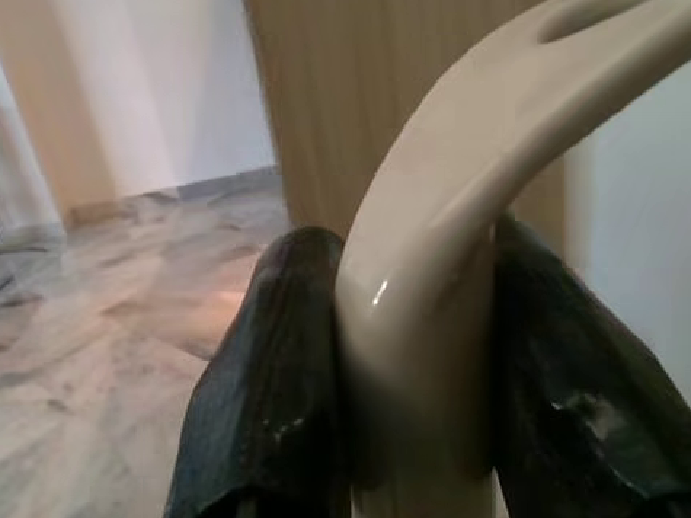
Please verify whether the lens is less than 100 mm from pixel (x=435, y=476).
yep
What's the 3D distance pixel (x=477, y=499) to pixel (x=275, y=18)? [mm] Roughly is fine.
791 mm
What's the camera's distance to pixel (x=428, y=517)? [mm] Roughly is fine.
77 mm
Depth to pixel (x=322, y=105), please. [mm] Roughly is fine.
822 mm
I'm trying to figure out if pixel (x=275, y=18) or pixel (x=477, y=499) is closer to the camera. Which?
pixel (x=477, y=499)
